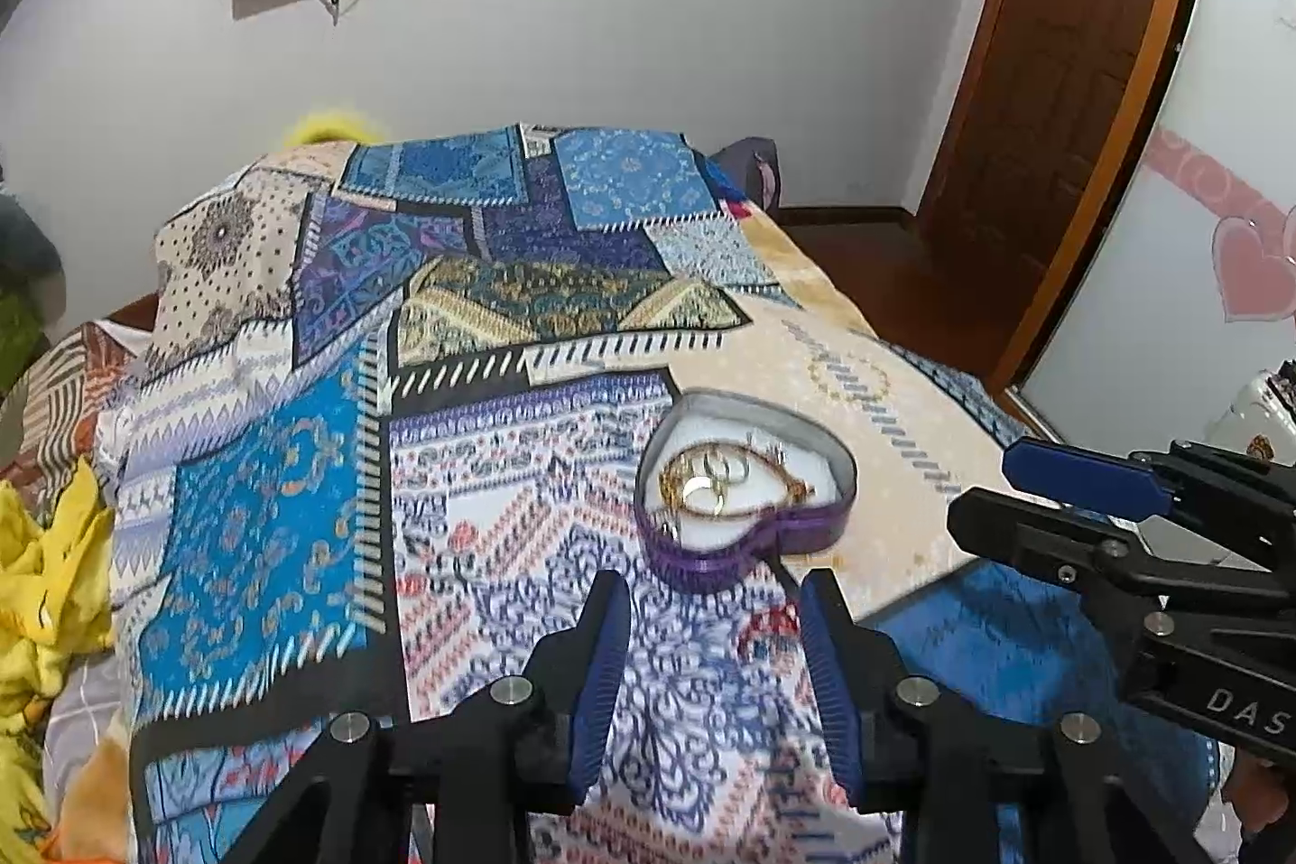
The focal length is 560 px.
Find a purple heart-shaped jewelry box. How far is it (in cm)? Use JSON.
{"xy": [808, 526], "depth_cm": 23.4}
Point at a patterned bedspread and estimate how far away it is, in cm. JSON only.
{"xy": [417, 359], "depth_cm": 29.2}
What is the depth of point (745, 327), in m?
0.375
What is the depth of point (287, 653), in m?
0.159
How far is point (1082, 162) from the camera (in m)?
1.291
